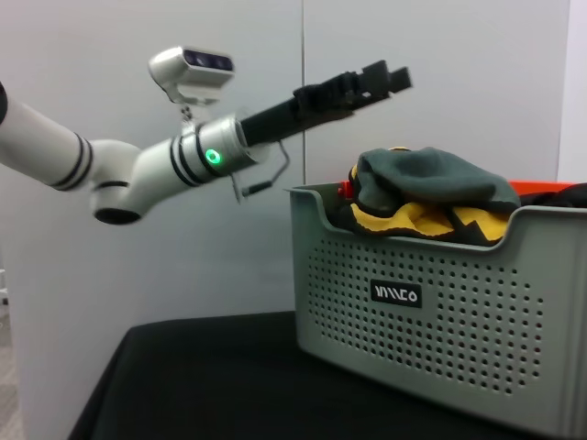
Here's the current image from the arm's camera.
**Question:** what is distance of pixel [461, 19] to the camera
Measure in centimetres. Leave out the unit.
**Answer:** 77.0

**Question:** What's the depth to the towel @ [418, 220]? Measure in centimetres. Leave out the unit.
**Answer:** 56.4

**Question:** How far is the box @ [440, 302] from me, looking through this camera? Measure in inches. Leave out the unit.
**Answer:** 19.5

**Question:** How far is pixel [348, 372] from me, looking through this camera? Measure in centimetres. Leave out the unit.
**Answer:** 59.5

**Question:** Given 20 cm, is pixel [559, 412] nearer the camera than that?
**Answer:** no

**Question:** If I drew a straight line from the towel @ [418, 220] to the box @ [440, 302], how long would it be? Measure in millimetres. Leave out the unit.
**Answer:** 102

